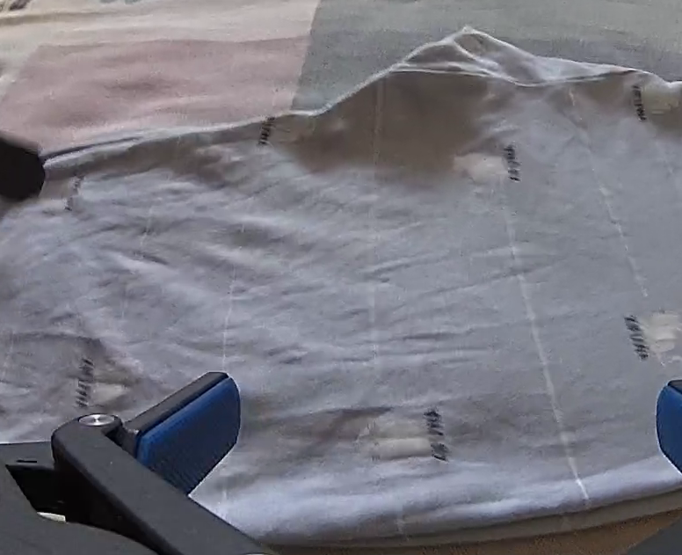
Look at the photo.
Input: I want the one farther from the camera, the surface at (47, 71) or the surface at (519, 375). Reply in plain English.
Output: That's the surface at (47, 71).
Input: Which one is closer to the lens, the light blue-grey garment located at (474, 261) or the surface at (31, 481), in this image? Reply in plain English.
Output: The surface at (31, 481) is the nearer one.
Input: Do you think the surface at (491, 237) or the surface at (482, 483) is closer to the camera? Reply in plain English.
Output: Looks like the surface at (482, 483).
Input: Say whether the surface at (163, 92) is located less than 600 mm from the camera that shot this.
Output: yes
